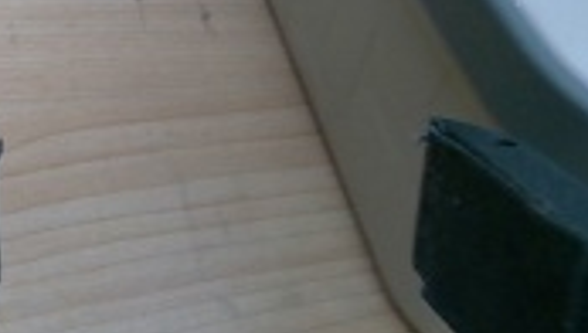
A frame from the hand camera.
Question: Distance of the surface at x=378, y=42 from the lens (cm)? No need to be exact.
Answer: About 18 centimeters.

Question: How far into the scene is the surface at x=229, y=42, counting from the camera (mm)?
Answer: Roughly 239 millimeters from the viewpoint.

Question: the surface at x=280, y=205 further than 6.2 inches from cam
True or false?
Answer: True

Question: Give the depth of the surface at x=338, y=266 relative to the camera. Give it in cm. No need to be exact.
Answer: Close to 20 centimeters.

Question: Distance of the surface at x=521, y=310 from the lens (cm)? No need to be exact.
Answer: 9 centimeters.

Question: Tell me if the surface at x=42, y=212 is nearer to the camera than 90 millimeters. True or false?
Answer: False

